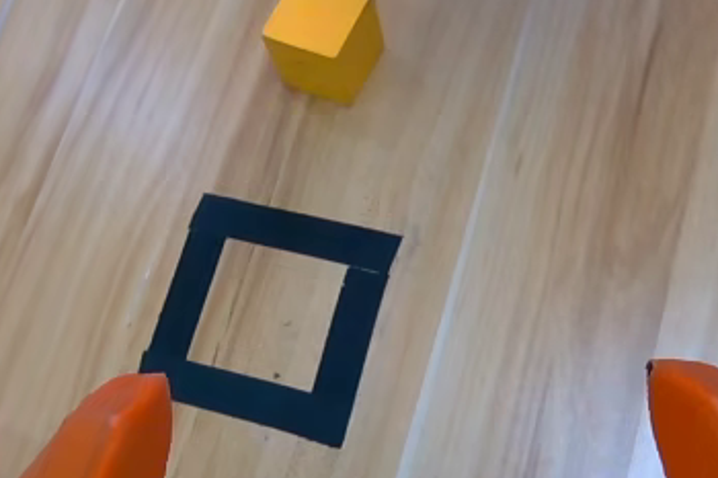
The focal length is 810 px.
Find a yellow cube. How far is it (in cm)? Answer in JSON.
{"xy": [325, 42], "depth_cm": 36.1}
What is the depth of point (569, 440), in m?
0.336
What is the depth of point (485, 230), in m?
0.367
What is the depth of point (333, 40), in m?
0.360
